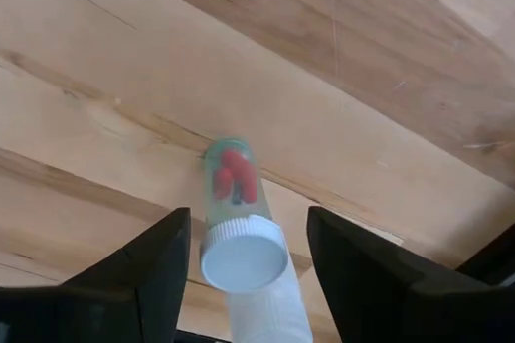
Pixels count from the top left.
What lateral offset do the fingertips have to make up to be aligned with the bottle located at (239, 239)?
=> 0.6 centimeters to the left.
